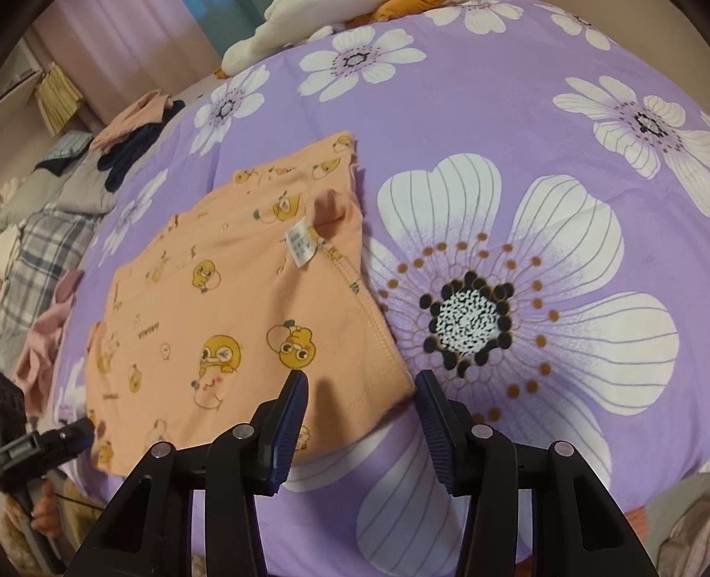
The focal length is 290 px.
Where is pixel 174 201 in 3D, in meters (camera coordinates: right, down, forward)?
(-0.289, -0.144, 0.384)

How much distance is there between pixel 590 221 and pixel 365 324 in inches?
5.82

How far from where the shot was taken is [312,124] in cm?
31.8

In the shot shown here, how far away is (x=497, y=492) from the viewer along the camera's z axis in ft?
0.16

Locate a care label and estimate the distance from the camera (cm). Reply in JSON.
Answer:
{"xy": [300, 244], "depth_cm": 17.0}

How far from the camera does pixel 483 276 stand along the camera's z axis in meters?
0.14

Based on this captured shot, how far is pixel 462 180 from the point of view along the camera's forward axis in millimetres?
179

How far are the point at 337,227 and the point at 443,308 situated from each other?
0.09 metres

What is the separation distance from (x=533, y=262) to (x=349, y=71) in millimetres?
444

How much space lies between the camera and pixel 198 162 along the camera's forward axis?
17.10 inches

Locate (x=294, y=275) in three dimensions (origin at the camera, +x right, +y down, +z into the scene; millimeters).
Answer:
(-35, -8, 167)

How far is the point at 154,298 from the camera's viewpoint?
228mm

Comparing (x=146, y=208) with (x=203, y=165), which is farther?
(x=146, y=208)

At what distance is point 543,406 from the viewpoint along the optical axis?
95 millimetres

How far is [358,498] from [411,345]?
0.08 m

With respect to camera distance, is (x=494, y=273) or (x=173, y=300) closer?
(x=494, y=273)

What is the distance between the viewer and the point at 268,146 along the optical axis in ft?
1.09

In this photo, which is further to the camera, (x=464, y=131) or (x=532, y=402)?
(x=464, y=131)
